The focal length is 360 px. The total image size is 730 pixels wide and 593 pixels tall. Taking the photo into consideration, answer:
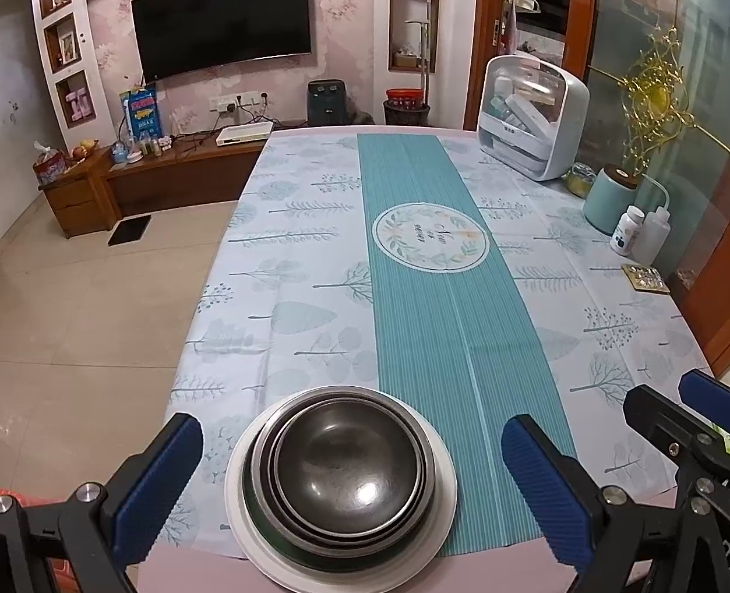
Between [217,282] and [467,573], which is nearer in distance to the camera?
[467,573]

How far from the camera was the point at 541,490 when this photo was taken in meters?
0.078

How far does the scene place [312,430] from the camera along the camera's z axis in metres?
0.264

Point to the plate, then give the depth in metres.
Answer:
(258, 539), 0.262 metres

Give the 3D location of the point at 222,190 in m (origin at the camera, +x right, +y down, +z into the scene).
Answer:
(-0.857, -0.652, 1.993)

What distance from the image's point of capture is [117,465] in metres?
0.935

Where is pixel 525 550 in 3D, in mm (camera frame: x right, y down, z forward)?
(165, 250, 265)

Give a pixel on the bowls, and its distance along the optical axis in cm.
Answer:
[348,475], 24.9 cm

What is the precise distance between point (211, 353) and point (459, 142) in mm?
856

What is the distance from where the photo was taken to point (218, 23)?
1.482 meters

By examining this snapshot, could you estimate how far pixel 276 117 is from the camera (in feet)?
6.658

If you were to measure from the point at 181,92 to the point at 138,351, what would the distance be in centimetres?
165.3

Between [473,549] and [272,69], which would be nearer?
[473,549]

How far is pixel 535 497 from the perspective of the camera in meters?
0.081

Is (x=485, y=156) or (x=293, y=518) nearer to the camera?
(x=293, y=518)

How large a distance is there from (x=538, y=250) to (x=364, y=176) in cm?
39.4

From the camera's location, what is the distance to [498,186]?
2.482 feet

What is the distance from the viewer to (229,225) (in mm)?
624

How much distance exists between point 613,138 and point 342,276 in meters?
0.830
